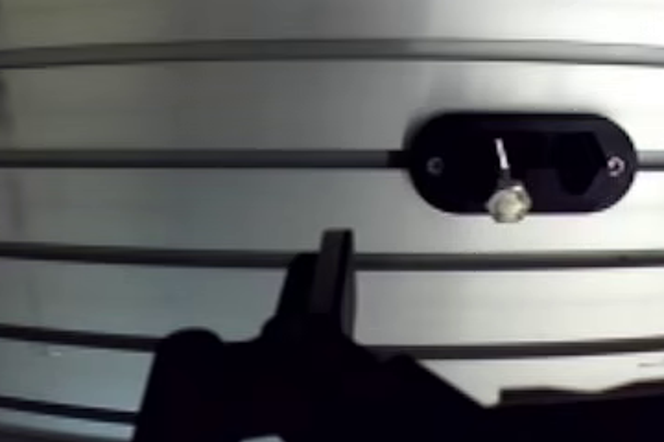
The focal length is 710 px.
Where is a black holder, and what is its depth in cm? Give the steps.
Position in the image: (576, 162)
Edges: (403, 167), (637, 167)
Span in the image = 637 − 403 = 234 px
Real span ≈ 10.7 cm
Distance = focal length × real span ÷ span in the image = 710 × 10.7 ÷ 234 = 32.5 cm
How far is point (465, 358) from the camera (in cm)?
35.0
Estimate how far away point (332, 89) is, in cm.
31.2
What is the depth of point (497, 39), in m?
0.306
